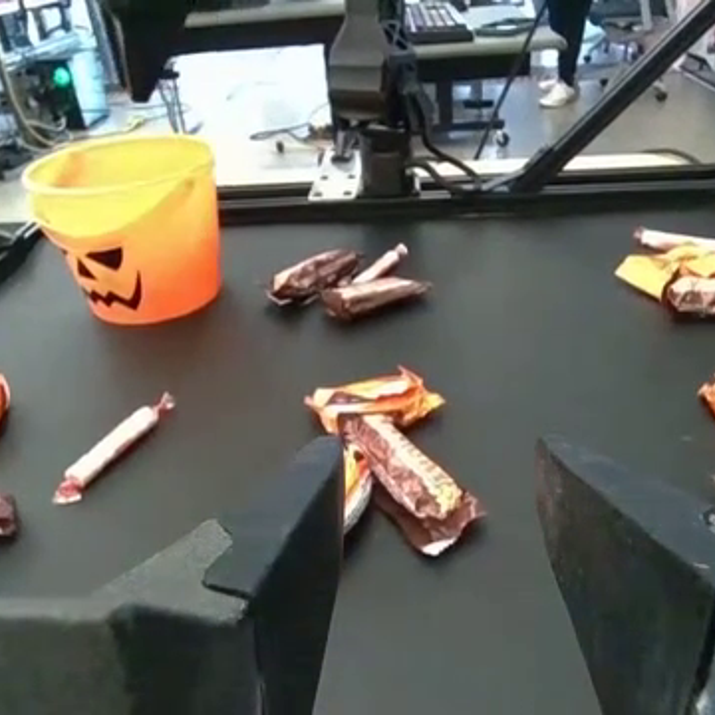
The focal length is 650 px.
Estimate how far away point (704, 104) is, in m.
3.85
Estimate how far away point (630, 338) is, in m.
0.46
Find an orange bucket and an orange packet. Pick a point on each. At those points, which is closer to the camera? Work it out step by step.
Orange bucket: pixel (122, 189), depth ≈ 44.2 cm
Orange packet: pixel (396, 396), depth ≈ 38.5 cm
Comparison: 38.5 < 44.2
Answer: orange packet
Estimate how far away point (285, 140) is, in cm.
362.8
